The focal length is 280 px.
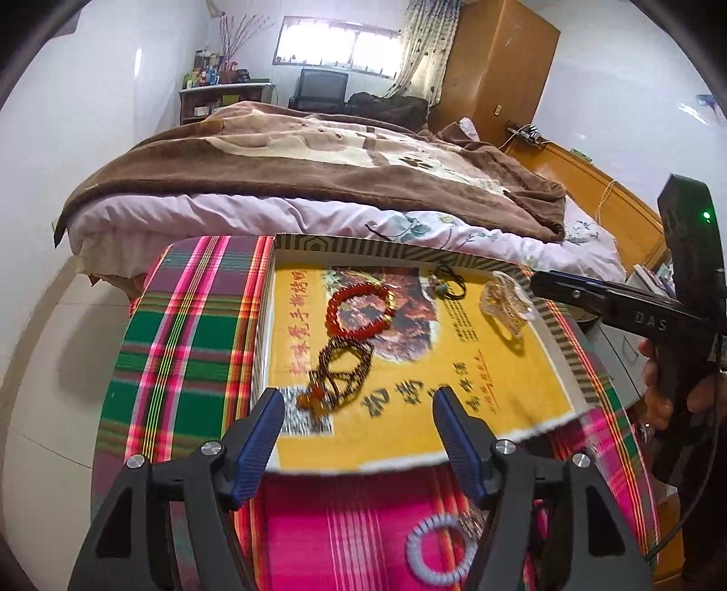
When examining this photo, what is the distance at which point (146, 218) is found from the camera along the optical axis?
384 millimetres

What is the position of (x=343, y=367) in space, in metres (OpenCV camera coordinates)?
(-0.014, 0.039, 0.218)

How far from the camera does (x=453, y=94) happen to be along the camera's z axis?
167.3 cm

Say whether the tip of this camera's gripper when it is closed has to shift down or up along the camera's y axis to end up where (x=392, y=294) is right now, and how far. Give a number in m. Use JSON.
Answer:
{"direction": "up", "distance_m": 0.060}

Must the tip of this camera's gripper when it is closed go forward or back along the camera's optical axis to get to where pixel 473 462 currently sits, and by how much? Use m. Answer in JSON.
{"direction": "back", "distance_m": 0.057}

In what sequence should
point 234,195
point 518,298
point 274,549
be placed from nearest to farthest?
point 274,549, point 518,298, point 234,195

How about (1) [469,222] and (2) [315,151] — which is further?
(2) [315,151]

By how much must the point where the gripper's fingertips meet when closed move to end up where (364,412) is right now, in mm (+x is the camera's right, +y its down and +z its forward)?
(3, 34, 66)

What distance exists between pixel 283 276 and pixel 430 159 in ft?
3.49

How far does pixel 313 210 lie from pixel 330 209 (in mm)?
32

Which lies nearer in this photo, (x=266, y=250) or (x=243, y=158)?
(x=266, y=250)

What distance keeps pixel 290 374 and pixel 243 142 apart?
0.72m

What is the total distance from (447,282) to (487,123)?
79.32 inches

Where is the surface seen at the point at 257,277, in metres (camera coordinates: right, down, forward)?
(-0.106, -0.041, 0.273)

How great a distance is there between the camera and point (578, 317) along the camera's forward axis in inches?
32.76

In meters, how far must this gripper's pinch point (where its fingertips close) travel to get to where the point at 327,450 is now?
0.07

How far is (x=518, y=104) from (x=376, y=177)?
72.72 inches

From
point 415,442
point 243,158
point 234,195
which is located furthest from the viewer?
point 243,158

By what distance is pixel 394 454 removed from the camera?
178mm

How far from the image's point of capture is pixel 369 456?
17.5cm

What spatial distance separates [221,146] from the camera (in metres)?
0.56

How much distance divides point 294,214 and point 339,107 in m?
2.15

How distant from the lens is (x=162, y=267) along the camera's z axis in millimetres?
252

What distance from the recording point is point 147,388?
16.5 cm

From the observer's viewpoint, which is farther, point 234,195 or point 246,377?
point 234,195

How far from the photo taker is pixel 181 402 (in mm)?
169

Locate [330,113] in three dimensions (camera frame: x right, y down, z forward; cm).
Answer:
(-25.5, -174.1, 190.2)
